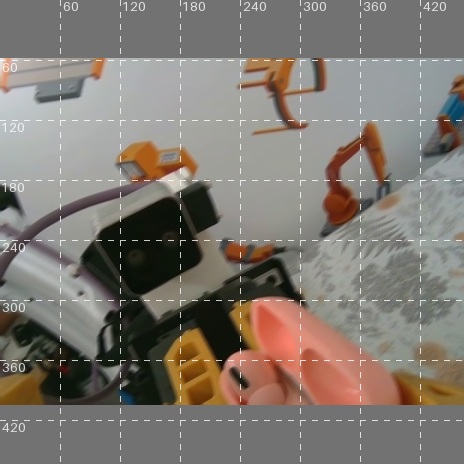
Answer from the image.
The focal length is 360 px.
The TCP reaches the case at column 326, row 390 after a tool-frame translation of 0.030 m to the right, 0.002 m up and 0.001 m back.
